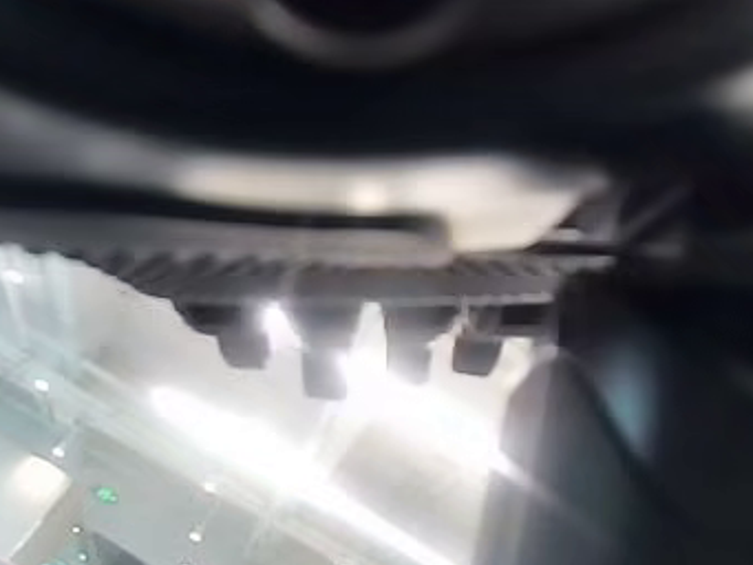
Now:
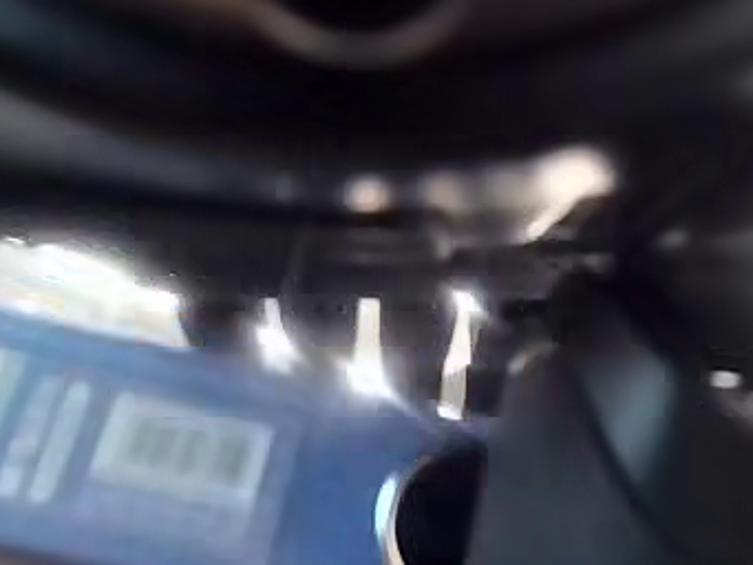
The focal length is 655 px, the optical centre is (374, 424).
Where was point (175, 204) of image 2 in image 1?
on the gripper
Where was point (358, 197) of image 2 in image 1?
moved
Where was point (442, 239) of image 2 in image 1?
moved
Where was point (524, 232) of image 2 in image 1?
moved
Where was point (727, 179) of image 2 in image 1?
on the gripper
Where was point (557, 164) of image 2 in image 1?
moved
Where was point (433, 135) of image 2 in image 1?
on the gripper
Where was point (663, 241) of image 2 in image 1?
on the gripper
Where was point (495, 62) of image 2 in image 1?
on the gripper
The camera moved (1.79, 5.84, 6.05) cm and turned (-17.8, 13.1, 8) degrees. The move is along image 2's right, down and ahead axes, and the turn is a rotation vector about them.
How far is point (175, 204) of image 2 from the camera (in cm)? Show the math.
In image 1: it moves with the camera, so can't triangulate
Depth ≈ 5.0 cm
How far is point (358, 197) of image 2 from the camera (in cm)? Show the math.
In image 1: it moved, so can't triangulate
Depth ≈ 5.0 cm
